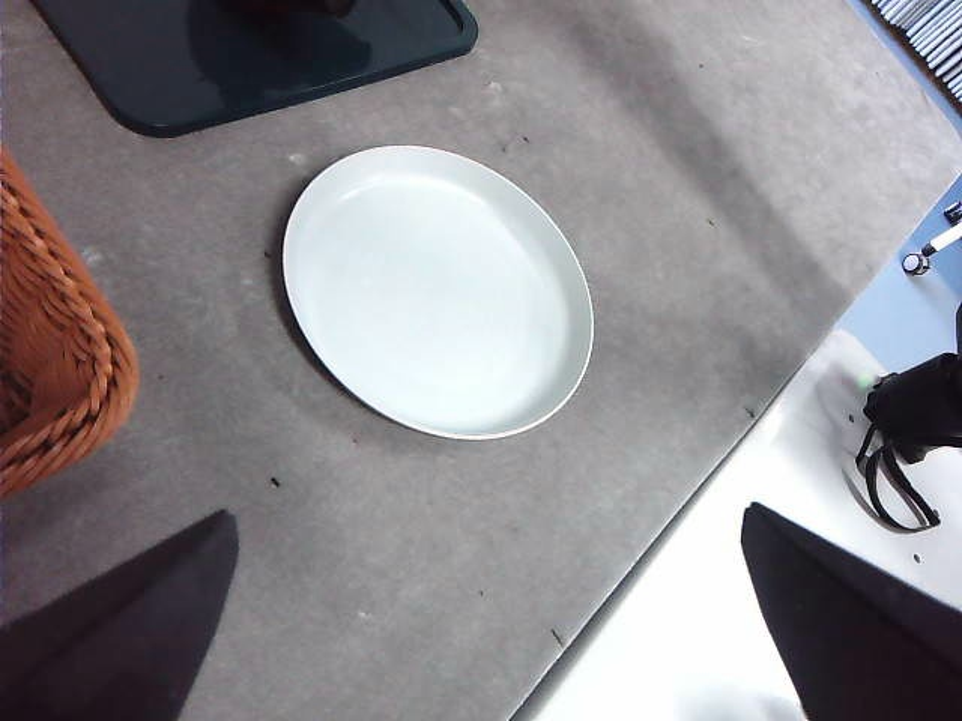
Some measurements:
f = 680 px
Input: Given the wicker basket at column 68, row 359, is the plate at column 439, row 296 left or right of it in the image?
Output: right
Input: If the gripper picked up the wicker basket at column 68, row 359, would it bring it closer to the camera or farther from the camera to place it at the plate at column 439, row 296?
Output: farther
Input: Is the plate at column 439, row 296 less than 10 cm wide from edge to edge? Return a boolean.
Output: false
